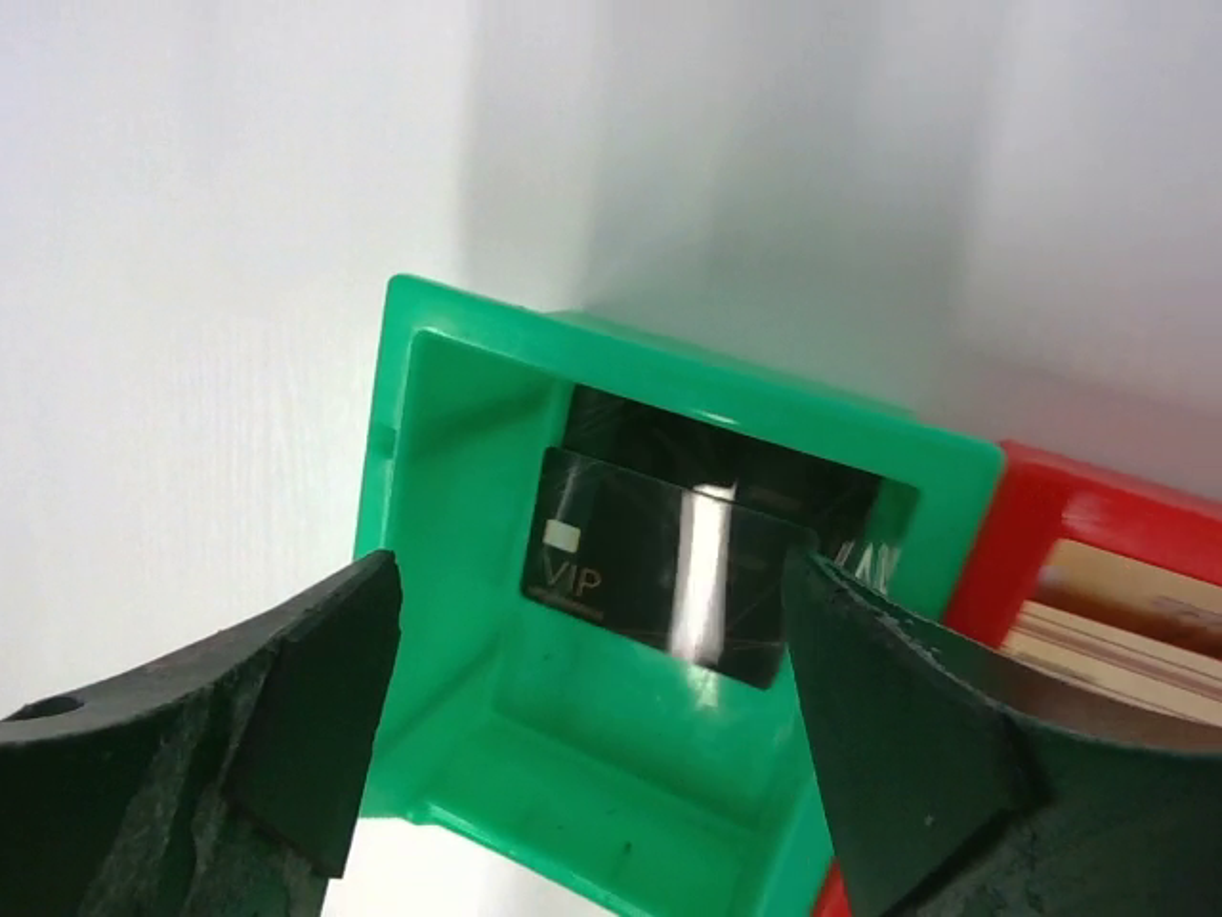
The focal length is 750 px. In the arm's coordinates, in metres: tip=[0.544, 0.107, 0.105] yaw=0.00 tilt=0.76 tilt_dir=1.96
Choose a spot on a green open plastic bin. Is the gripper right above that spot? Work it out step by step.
Green open plastic bin: pixel (449, 497)
Going straight down, the gripper lands at: (679, 494)
Error right in the picture ≈ -0.048 m
Error up in the picture ≈ 0.005 m
Picture right, in the arm's axes = (cos(yaw), sin(yaw)) = (cos(0.00), sin(0.00)) = (1.000, 0.000)
Picture up, in the arm's axes = (-sin(yaw), cos(yaw)) = (0.000, 1.000)
Move = error right × picture right + error up × picture up = -0.048 × (1.000, 0.000) + 0.005 × (0.000, 1.000) = (-0.048, 0.005) m
Goal = tip + move = (0.544, 0.107) + (-0.048, 0.005) = (0.496, 0.112) m
Length of the move = √((-0.048)² + 0.005²) = 0.048 m
Lined up (within 0.02 m)? 0.048 ≥ 0.02, so no
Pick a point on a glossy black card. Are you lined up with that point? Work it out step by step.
Glossy black card: pixel (669, 583)
Going straight down, the gripper lands at: (679, 494)
Error right in the picture ≈ -0.002 m
Error up in the picture ≈ -0.027 m
Picture right, in the arm's axes = (cos(yaw), sin(yaw)) = (cos(0.00), sin(0.00)) = (1.000, 0.000)
Picture up, in the arm's axes = (-sin(yaw), cos(yaw)) = (0.000, 1.000)
Move = error right × picture right + error up × picture up = -0.002 × (1.000, 0.000) + (-0.027) × (0.000, 1.000) = (-0.002, -0.027) m
Goal = tip + move = (0.544, 0.107) + (-0.002, -0.027) = (0.542, 0.080) m
Length of the move = √((-0.002)² + (-0.027)²) = 0.027 m
Lined up (within 0.02 m)? 0.027 ≥ 0.02, so no
